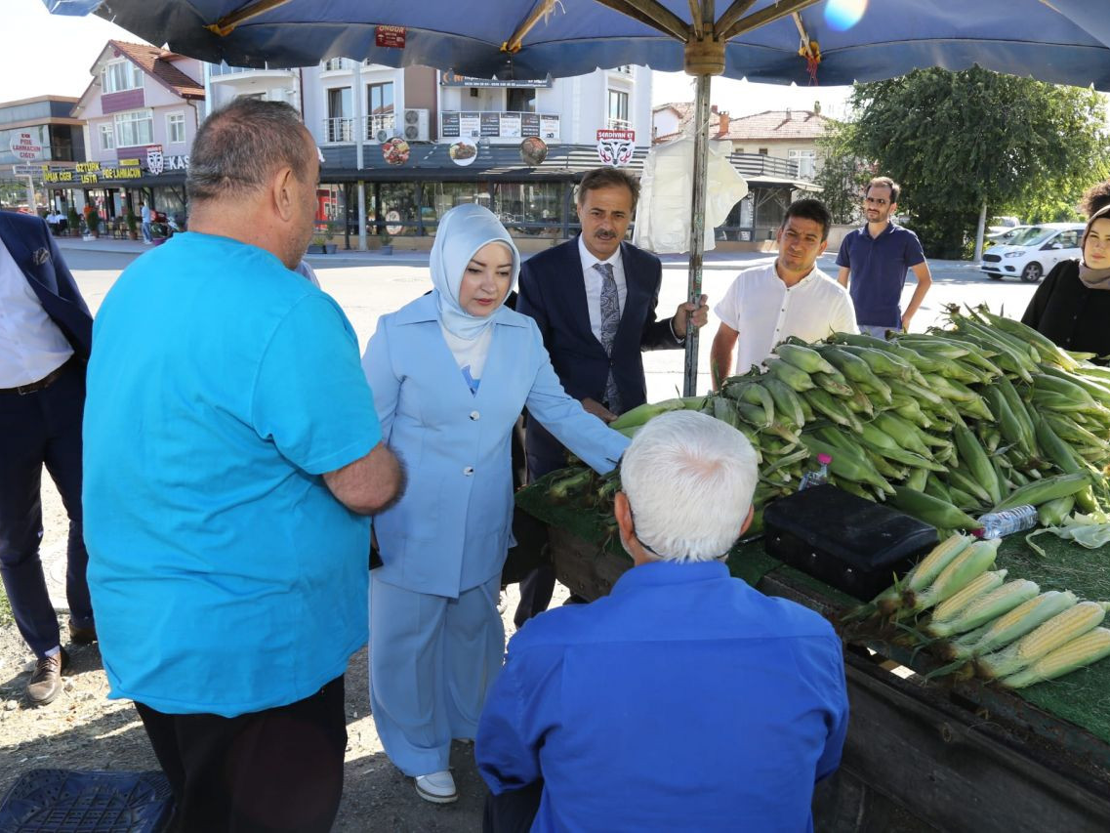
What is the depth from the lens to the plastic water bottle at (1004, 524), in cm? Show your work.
Edge pixels: (978, 531), (1038, 518)
Physical size across the view ≈ 19.7 cm
Size in pixels = sqrt((1038 - 978)^2 + (531 - 518)^2) = 61 px
Focal length ≈ 800 px
Depth = focal length * physical size / size in pixels = 800 * 19.7 / 61 = 258.4 cm
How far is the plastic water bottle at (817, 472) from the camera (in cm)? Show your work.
Edge pixels: (828, 453), (803, 489)
Physical size across the view ≈ 14.2 cm
Size in pixels = sqrt((828 - 803)^2 + (489 - 453)^2) = 44 px
Depth = focal length * physical size / size in pixels = 800 * 14.2 / 44 = 258.2 cm
